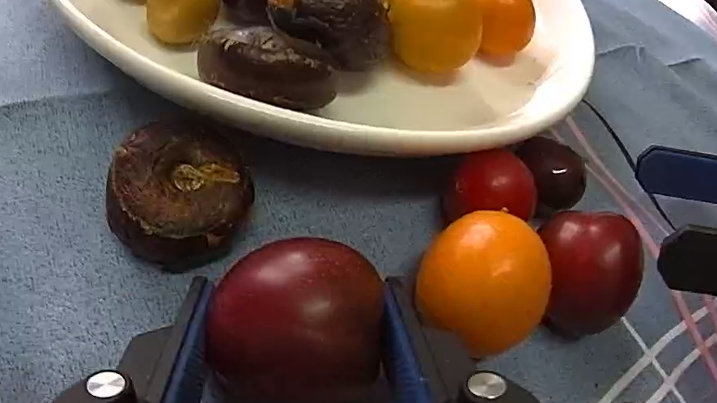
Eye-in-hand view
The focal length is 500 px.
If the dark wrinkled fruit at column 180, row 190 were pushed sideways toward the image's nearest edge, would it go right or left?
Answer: Left
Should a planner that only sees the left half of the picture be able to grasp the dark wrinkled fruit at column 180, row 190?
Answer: Yes
